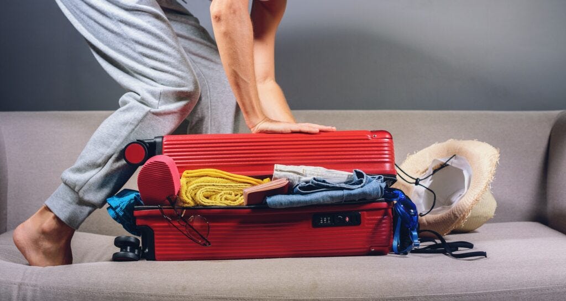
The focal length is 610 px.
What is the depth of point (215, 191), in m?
1.23
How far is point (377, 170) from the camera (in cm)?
129.0
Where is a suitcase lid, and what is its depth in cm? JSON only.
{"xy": [283, 151], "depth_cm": 128.4}
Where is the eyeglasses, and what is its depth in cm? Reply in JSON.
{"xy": [189, 225], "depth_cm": 120.0}
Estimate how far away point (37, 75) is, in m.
2.05
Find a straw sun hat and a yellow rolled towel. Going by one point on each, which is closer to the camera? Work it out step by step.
Straw sun hat: at (452, 184), depth ~ 162.8 cm
Yellow rolled towel: at (214, 187), depth ~ 122.4 cm
Compare the depths: 122.4 < 162.8
Closer: yellow rolled towel
